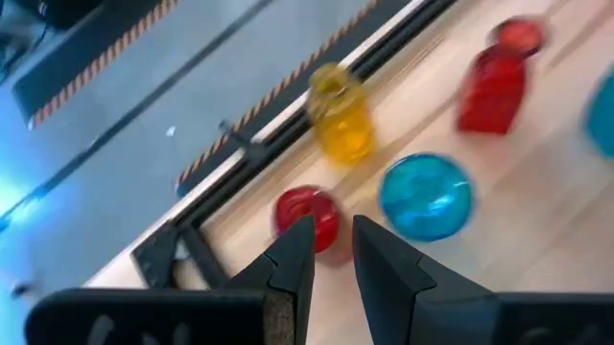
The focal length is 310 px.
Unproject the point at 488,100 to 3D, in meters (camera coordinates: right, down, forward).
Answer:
(0.160, -0.067, 0.274)

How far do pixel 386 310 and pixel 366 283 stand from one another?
0.013 metres

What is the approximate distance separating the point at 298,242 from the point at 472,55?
36.4 centimetres

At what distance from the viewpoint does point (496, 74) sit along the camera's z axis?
0.833 feet

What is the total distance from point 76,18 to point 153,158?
4.692ft

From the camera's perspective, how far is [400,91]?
1.178 ft

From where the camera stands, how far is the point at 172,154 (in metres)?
1.530

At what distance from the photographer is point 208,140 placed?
1500 millimetres

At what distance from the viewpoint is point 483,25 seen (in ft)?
1.184

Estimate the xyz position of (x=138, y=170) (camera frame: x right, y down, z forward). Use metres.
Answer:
(-0.857, -0.024, 1.554)

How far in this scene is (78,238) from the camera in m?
1.513

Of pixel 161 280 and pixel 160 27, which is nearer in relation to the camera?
pixel 161 280

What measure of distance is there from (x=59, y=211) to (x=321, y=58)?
1.554 m

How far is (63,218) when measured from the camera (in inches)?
62.16

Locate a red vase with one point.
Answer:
(325, 228)

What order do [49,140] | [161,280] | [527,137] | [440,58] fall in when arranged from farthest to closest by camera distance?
[49,140], [440,58], [161,280], [527,137]

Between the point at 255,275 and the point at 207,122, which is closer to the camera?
the point at 255,275

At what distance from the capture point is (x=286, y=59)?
1546mm
